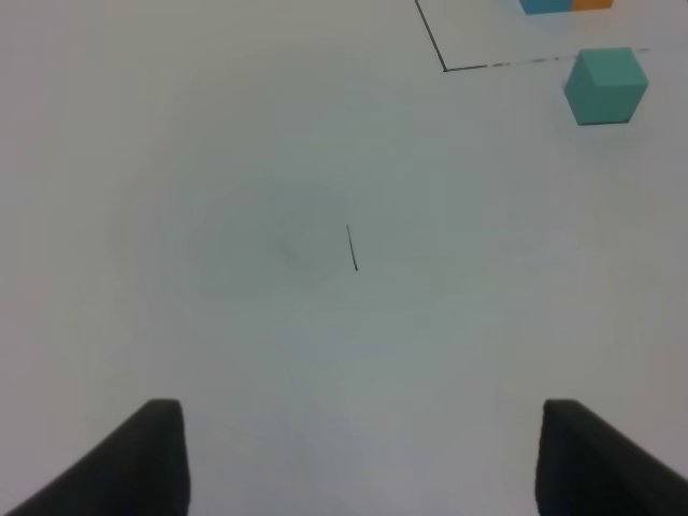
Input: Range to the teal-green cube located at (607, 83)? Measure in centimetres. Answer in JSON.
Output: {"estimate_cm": 43.8}
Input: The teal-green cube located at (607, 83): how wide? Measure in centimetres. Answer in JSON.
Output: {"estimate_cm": 5.8}
